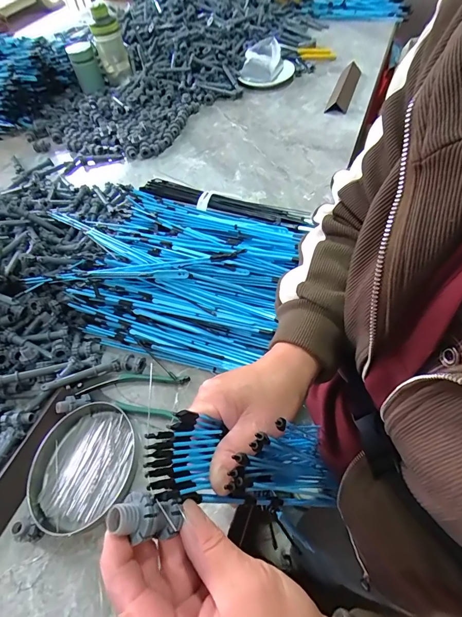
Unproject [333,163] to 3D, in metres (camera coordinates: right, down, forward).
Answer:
(0.213, -0.303, 0.719)

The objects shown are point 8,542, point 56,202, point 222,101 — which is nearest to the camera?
point 8,542

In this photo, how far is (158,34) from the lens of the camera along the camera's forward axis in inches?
37.04

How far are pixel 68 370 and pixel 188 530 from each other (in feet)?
1.11

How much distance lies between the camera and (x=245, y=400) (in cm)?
24.1

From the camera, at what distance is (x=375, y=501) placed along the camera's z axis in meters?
0.28

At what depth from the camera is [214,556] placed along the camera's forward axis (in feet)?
0.57

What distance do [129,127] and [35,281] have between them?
513 mm

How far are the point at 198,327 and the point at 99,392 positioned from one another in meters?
0.16

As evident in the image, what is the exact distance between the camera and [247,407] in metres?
0.24

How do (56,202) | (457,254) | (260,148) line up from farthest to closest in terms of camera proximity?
(260,148)
(56,202)
(457,254)

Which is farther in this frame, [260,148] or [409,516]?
[260,148]

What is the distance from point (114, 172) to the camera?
2.700 feet

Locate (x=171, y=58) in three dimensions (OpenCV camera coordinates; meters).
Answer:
(-0.159, -0.668, 0.921)

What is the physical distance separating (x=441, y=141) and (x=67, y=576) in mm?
483

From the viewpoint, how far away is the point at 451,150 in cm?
16.5

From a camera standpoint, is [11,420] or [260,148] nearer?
[11,420]

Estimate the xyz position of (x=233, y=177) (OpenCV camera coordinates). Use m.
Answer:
(0.006, -0.275, 0.724)

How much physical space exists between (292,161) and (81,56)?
70.1 cm

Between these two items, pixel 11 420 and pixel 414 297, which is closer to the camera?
pixel 414 297

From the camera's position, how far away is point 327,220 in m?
0.33

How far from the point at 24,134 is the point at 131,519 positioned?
1059mm

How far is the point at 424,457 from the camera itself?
0.636 feet
